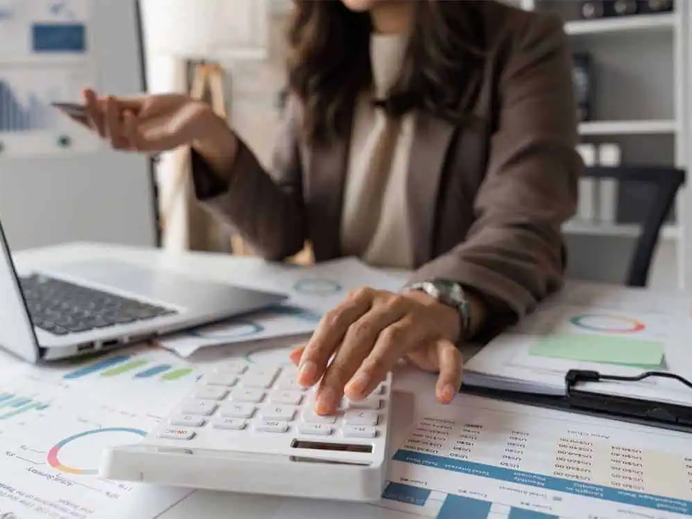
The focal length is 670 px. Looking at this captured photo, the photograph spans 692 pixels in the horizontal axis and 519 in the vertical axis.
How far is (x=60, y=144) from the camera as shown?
1.35 metres

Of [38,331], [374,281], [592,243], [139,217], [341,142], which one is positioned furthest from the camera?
[592,243]

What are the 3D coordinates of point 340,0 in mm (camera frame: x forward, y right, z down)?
(1108, -10, -427)

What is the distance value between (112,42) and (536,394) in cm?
123

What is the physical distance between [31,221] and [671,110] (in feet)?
6.08

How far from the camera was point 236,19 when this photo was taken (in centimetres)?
197

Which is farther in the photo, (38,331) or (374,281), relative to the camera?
(374,281)

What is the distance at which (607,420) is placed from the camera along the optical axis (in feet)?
1.34

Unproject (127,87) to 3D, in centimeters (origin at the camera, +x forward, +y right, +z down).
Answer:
(141, -46, -36)

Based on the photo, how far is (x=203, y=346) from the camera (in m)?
0.57

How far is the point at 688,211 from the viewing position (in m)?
1.89

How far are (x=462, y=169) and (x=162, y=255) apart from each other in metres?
0.48

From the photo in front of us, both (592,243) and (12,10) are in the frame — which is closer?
(12,10)

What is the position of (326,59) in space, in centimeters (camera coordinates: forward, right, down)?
(109, -3, -32)

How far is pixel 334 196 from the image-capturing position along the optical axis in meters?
1.04

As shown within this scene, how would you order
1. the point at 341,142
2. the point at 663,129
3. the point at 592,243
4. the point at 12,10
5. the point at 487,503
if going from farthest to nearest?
1. the point at 592,243
2. the point at 663,129
3. the point at 12,10
4. the point at 341,142
5. the point at 487,503

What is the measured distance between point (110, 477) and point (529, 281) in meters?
0.46

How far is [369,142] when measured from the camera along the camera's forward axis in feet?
3.38

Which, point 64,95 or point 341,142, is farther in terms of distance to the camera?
point 64,95

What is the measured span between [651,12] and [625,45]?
0.70ft

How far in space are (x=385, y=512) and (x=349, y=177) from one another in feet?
2.53

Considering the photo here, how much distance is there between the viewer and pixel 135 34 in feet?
4.60

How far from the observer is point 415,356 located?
51cm
